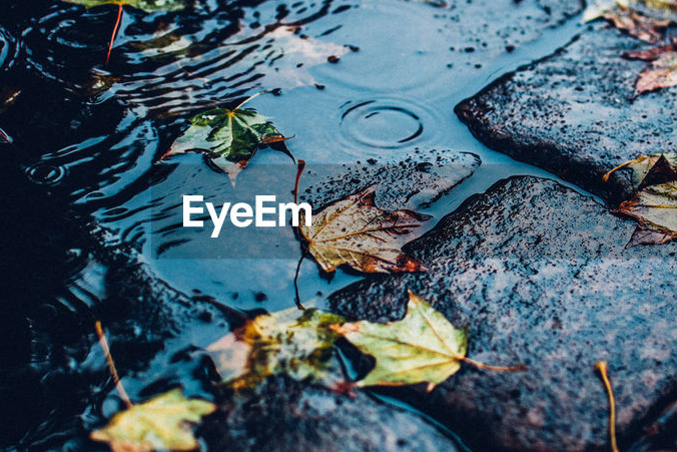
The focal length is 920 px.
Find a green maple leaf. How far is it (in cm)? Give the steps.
Position in the image: (412, 347)
Endpoints: (339, 333), (518, 368)
Size in the image = sqrt((518 - 339)^2 + (368 - 333)^2) = 182 px
True size ≈ 7.2 cm
Distance = focal length * true size / size in the image = 920 * 7.2 / 182 = 36.4 cm
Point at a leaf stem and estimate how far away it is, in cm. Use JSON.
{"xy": [612, 402], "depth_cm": 35.0}
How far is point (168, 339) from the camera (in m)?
0.367
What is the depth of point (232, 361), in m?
0.360
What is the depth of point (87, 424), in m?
0.342
